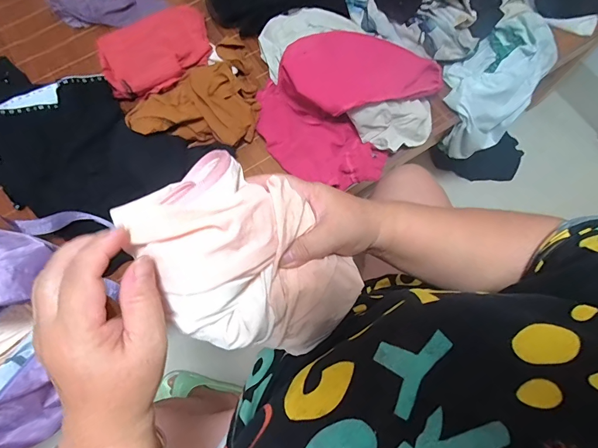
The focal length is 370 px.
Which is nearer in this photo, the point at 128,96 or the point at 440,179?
the point at 128,96

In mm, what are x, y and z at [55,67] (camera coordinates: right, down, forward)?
(-570, -367, 857)

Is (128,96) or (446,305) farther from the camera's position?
(128,96)

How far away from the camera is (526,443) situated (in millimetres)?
167

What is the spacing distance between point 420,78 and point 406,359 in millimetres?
633

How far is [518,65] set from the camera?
30.18 inches

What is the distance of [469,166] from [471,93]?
0.531 metres

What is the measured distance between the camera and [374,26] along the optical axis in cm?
81.3

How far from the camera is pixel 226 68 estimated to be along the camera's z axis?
2.402ft

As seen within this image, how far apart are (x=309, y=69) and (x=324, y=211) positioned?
1.476 feet

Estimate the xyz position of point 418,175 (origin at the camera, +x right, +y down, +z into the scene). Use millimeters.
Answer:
(209, -85, 642)

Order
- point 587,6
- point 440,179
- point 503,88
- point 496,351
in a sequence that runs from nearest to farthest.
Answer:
point 496,351
point 503,88
point 587,6
point 440,179

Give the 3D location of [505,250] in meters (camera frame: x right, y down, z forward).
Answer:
(0.185, 0.023, 0.327)

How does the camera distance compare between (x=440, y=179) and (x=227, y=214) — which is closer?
(x=227, y=214)

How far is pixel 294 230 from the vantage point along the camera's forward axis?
0.289 m

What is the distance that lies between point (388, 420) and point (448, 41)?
31.29 inches

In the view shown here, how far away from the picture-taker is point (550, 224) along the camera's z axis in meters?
0.332

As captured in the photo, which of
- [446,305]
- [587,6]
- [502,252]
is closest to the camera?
[446,305]

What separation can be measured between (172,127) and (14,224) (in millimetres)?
328

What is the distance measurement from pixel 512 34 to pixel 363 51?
376 mm

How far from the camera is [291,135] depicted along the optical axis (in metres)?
0.730

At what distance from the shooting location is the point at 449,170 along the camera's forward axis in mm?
1222

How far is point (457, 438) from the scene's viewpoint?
18.3 centimetres
